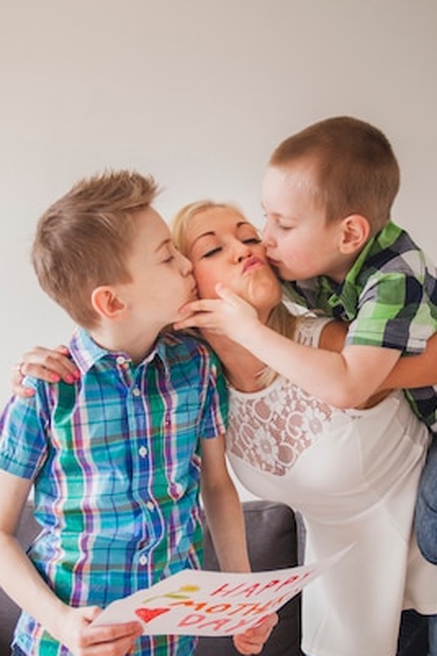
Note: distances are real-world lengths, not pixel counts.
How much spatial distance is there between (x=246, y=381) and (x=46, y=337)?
149 cm

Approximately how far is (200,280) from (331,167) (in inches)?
10.2

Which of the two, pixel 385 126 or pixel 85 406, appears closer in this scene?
pixel 85 406

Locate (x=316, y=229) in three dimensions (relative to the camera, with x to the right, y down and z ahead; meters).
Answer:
(0.15, -0.15, 1.38)

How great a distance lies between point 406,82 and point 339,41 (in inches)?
9.4

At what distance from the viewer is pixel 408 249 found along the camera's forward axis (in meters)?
1.40

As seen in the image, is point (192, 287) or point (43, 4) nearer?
point (192, 287)

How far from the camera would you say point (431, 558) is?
4.57ft

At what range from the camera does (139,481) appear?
1309 mm

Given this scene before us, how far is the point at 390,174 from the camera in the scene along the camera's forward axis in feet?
4.73

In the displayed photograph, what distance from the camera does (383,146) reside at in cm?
144

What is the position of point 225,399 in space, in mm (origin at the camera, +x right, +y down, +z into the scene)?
(10, 114, 1448)

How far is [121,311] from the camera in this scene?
132cm

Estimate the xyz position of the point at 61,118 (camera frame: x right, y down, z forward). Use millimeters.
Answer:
(-484, -643, 2874)

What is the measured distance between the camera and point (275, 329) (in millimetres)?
1454

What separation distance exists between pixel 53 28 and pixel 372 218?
5.99 ft

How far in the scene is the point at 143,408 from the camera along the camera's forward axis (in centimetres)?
133

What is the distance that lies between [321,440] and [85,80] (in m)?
1.82

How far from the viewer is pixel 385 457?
144 centimetres

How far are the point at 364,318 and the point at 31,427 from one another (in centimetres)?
50

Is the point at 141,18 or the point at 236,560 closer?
the point at 236,560
